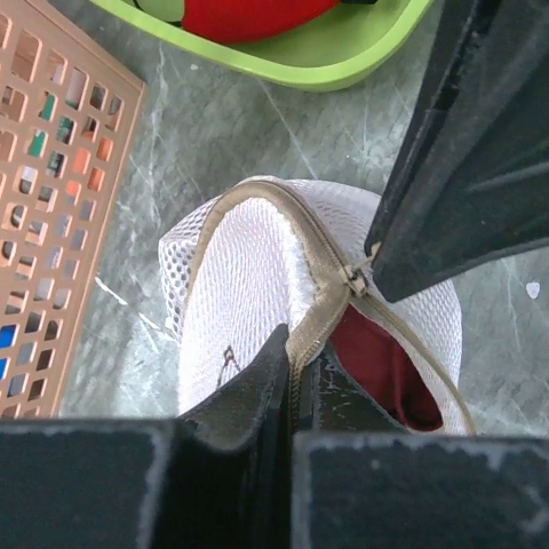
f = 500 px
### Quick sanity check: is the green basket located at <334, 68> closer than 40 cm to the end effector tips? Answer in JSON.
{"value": true}

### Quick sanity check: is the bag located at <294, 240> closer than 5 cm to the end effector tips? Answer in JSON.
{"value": true}

